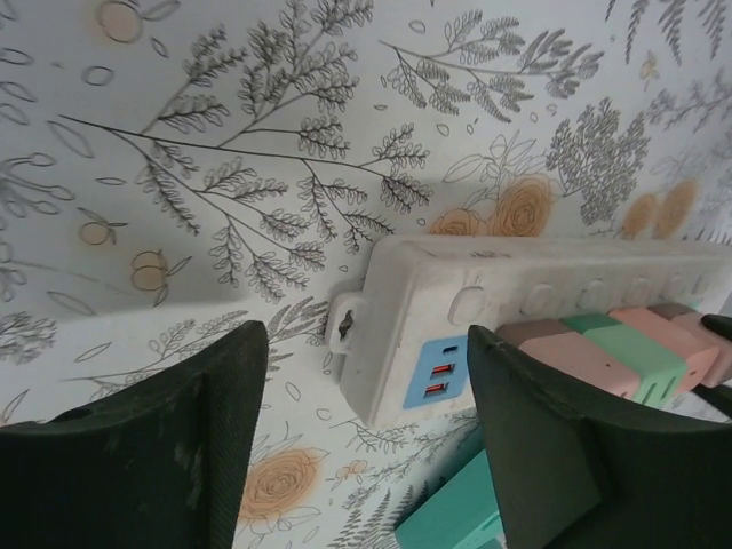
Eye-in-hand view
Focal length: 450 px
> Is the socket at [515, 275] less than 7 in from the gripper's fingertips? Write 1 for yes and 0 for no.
1
